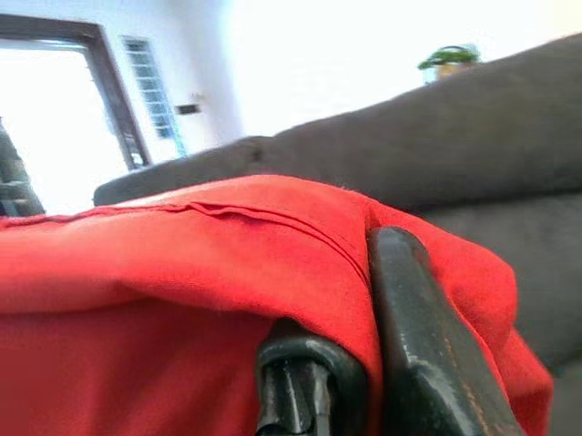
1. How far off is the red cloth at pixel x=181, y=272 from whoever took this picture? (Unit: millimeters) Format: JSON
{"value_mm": 64}
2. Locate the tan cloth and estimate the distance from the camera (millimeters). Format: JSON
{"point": null, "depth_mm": null}
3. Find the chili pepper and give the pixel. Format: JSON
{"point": null}
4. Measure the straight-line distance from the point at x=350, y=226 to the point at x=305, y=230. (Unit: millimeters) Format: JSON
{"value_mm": 12}
